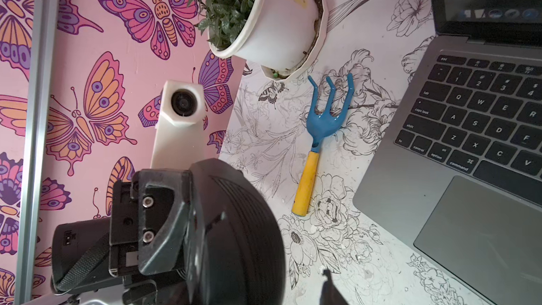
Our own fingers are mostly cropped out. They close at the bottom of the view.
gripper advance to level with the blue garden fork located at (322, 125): 30.6 centimetres.
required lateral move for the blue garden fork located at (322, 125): Right.
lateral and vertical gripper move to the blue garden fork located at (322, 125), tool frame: Right 10.7 centimetres; down 3.4 centimetres.
